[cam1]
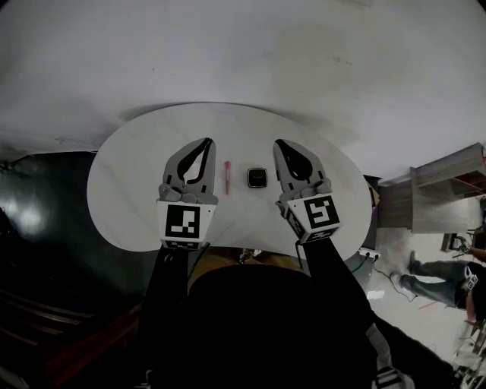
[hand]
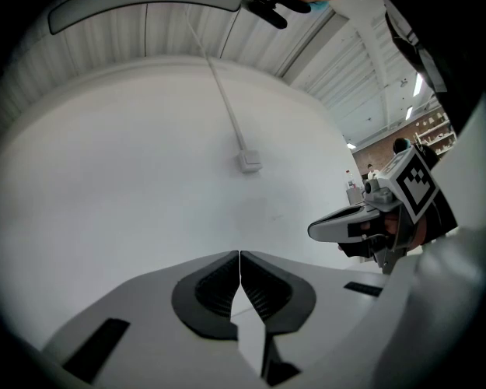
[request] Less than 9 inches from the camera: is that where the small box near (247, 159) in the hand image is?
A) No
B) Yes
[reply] A) No
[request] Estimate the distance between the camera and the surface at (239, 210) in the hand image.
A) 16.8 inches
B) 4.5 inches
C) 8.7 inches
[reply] A) 16.8 inches
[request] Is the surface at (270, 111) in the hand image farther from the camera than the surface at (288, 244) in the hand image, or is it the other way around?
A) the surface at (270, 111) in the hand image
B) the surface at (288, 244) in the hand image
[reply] A) the surface at (270, 111) in the hand image
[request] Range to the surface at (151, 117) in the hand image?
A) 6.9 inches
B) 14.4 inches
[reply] B) 14.4 inches
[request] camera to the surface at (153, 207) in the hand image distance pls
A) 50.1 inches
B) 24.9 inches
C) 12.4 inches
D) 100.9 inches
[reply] C) 12.4 inches
